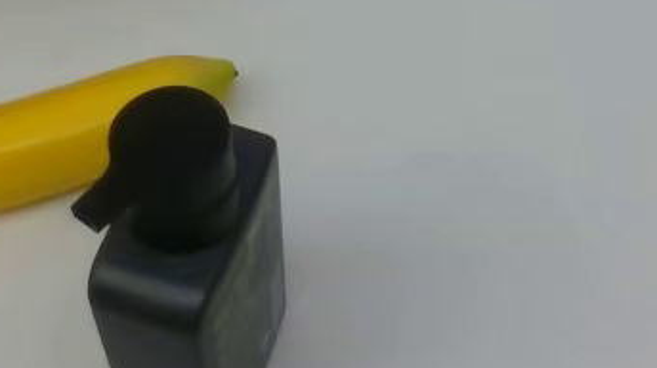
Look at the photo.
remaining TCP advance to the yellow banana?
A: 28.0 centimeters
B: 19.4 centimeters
A
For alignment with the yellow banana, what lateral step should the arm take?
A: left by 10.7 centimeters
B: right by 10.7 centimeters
A
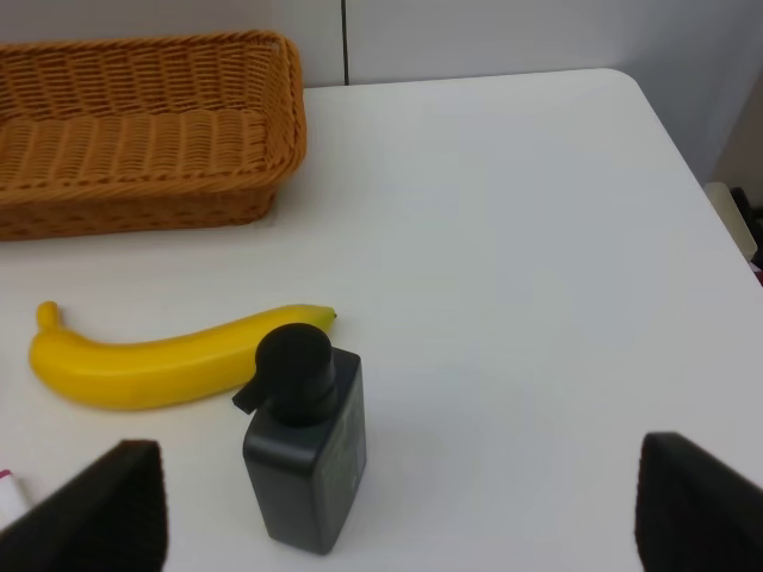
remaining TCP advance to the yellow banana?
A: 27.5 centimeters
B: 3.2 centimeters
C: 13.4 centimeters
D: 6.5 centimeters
A
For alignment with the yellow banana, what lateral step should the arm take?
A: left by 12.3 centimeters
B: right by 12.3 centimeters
A
